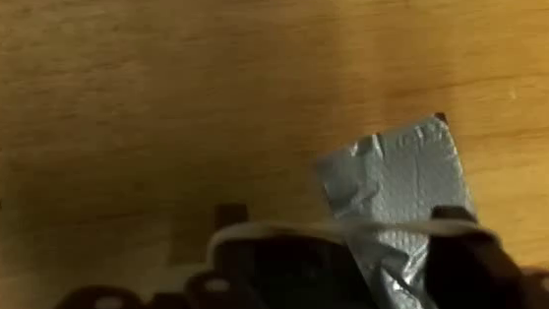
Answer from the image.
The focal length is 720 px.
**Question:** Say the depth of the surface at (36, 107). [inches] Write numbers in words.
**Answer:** Nine inches

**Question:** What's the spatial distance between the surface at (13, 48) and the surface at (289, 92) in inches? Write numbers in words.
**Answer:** Four inches

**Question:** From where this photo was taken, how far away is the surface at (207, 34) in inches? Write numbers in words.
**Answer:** Nine inches

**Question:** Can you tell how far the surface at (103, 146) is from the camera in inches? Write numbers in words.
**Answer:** Nine inches

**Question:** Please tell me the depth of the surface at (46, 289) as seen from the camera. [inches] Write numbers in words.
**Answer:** Nine inches

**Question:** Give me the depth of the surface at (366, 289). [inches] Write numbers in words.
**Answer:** Ten inches

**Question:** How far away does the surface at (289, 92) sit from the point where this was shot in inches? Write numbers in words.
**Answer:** Ten inches

